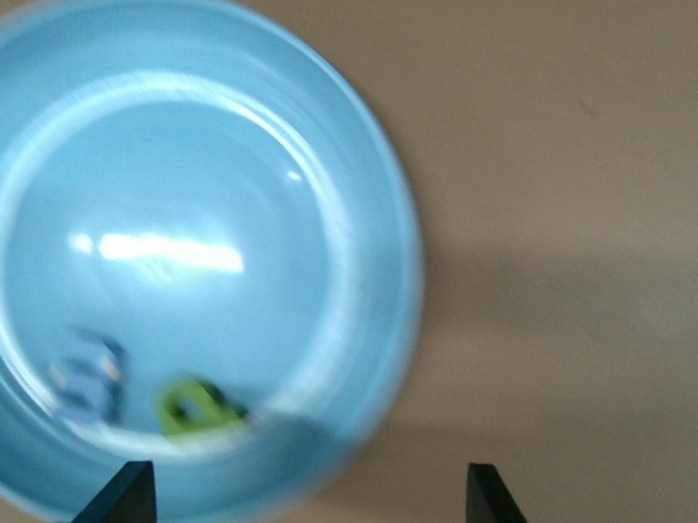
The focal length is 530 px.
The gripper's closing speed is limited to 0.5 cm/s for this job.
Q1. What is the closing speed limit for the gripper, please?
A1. 0.5 cm/s

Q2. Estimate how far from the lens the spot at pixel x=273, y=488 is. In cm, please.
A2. Approximately 19.6 cm.

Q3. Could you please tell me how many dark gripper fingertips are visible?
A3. Two fingertips

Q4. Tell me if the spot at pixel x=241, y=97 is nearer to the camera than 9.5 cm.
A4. No.

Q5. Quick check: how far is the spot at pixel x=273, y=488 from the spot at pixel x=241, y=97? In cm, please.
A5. Approximately 15.0 cm.

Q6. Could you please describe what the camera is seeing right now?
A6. A round, shiny blue plate sits on a plain brownish surface, partly cut off by the left side of the view. Two small pieces, one green and one blue, lie near its lower edge, and the picture is somewhat blurry. Two dark gripper fingertips show along the bottom.

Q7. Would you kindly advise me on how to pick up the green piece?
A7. Close the fingers gently on its outer sides, taking care not to press or scrape the surface beneath it.

